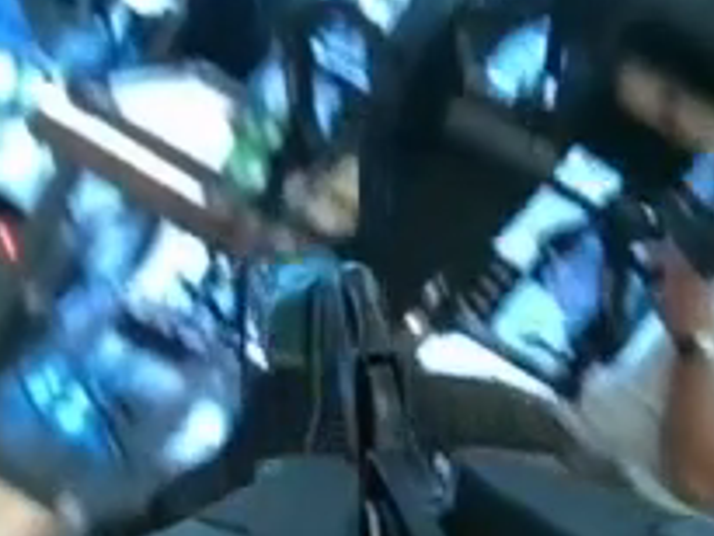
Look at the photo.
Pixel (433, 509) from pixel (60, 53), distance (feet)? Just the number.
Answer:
15.3
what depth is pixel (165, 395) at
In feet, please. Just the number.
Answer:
9.1
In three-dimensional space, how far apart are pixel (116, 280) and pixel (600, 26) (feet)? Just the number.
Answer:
9.0
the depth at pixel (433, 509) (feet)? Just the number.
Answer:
0.3
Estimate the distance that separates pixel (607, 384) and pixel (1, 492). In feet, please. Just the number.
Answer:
5.0
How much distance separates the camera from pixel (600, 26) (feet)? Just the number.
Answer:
1.0
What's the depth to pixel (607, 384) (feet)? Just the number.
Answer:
7.0
